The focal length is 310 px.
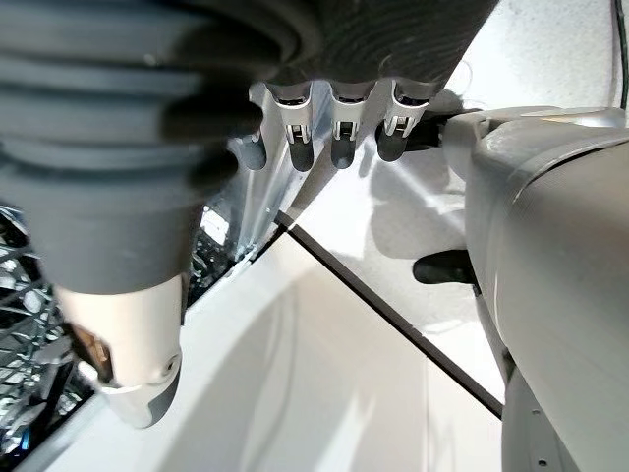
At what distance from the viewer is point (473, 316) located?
0.689m

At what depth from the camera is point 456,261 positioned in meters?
0.626

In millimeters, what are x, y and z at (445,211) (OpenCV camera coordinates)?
(290, -77, 617)

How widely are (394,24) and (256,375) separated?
0.343 m

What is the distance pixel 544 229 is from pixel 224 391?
0.991 ft

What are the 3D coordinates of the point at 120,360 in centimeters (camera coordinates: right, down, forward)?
(-4.1, 2.5, 7.2)

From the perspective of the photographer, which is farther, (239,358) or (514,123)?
(239,358)

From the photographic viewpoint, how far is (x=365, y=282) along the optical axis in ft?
2.288

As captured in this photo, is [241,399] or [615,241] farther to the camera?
[241,399]

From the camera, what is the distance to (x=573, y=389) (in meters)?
0.080

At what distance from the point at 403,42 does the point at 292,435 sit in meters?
0.341

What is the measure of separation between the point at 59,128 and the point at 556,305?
0.389 feet

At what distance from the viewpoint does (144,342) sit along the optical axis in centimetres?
7.3

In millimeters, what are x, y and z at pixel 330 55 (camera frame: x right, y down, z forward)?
(7, -46, 73)

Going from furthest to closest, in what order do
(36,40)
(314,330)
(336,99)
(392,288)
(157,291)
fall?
(392,288) → (314,330) → (336,99) → (157,291) → (36,40)

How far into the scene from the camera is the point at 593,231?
81 mm

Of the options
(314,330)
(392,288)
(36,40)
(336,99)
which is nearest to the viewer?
(36,40)

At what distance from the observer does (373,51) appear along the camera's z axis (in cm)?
7.3

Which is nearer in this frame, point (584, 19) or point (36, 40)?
point (36, 40)

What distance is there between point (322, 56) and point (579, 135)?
0.416ft

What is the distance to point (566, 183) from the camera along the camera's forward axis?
0.102 metres

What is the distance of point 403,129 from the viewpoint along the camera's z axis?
0.532ft

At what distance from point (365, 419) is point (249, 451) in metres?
0.166
